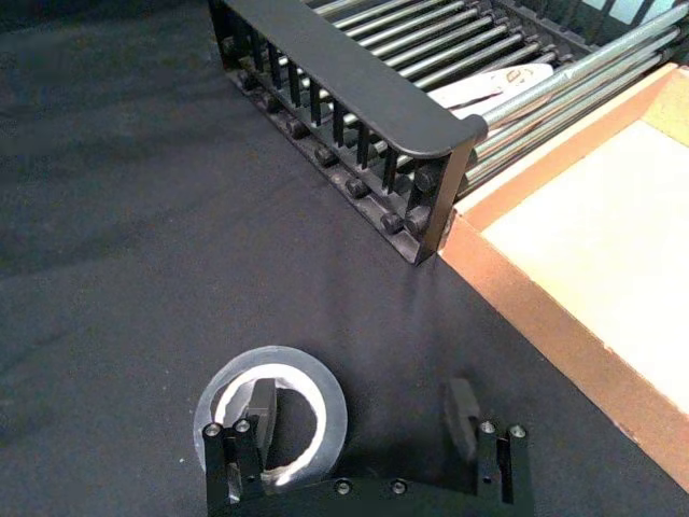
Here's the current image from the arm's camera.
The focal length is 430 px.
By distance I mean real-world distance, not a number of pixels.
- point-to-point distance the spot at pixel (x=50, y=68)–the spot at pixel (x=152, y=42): 3.1 inches
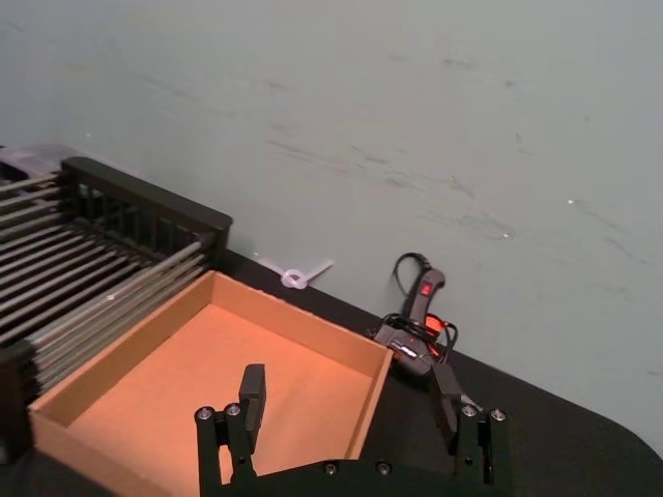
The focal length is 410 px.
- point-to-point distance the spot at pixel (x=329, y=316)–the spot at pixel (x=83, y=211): 12.5 inches
